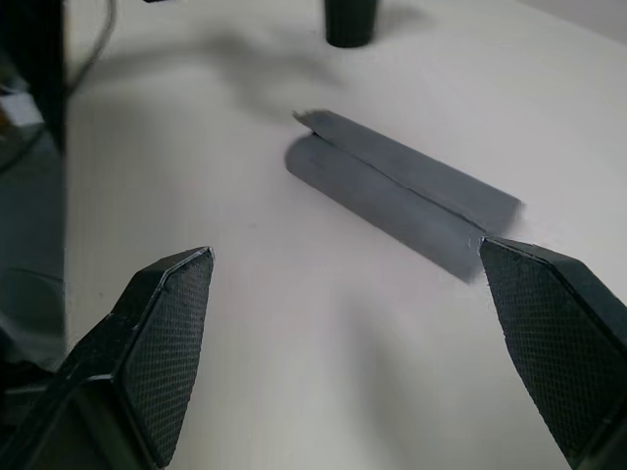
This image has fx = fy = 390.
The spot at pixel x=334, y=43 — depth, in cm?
about 42.0 cm
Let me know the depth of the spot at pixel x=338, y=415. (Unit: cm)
about 17.7 cm
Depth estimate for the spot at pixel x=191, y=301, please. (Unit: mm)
about 85 mm
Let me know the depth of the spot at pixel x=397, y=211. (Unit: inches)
about 9.4 in
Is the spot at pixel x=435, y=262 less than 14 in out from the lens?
yes
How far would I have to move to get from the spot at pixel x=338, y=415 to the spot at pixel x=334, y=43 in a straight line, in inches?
about 15.0 in
